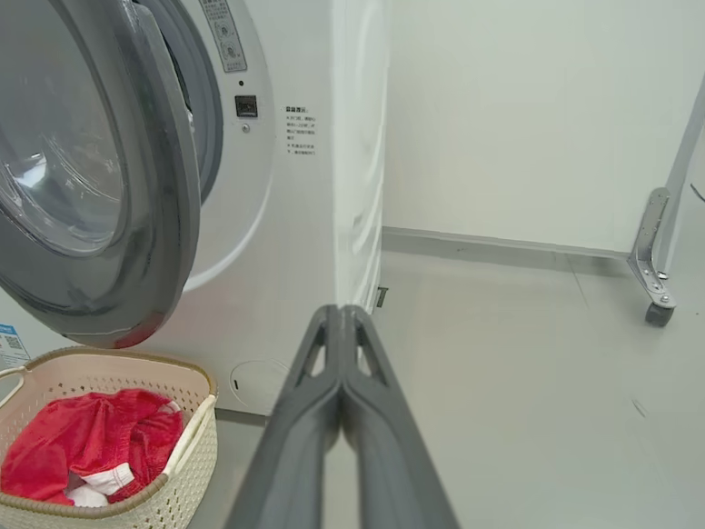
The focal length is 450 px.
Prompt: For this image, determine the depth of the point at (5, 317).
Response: roughly 62.0 cm

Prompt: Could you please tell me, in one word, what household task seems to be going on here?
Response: Laundry

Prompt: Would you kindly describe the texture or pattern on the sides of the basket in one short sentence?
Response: The basket's sides are covered with many small holes in a woven-looking pattern.

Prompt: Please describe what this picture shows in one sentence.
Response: A gray two-fingered gripper points toward a pale floor beside a white front-loading machine with its round door open, with a cream basket of red and white fabric at the lower left.

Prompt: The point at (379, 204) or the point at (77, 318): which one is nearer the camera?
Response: the point at (77, 318)

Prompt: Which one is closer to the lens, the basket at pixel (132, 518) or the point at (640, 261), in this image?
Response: the basket at pixel (132, 518)

